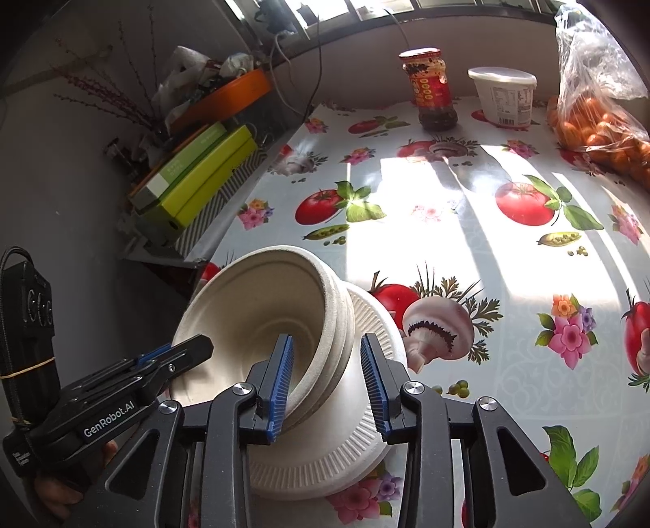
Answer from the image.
When you look at this picture and think about how far things are from the camera, which would you say is nearer, the spot at (x=301, y=441) or the spot at (x=413, y=122)?
(A) the spot at (x=301, y=441)
(B) the spot at (x=413, y=122)
(A)
Nearer to camera: the table at (x=447, y=211), or the spot at (x=130, y=284)?
(A) the spot at (x=130, y=284)
(B) the table at (x=447, y=211)
(B)
Report the depth value at the spot at (x=323, y=359).
(A) 4.1 inches
(B) 2.2 inches
(C) 1.2 inches
(D) 0.6 inches
(A)
Give the depth of the spot at (x=310, y=434) relative to the camera.
(A) 0.7 inches
(B) 2.6 inches
(C) 5.2 inches
(D) 1.3 inches
(C)
I need to know which is nearer the camera, the spot at (x=154, y=211) or the spot at (x=250, y=386).
(A) the spot at (x=154, y=211)
(B) the spot at (x=250, y=386)
(B)
Quick check: how far is the table at (x=447, y=211) from the spot at (x=130, y=284)?
(A) 75.6 inches
(B) 43.0 inches
(B)
Roughly how far is the spot at (x=323, y=359) from the spot at (x=154, y=211) in the actual scene?
(A) 57.4 inches
(B) 32.9 inches
(C) 100.2 inches
(D) 18.8 inches
(D)
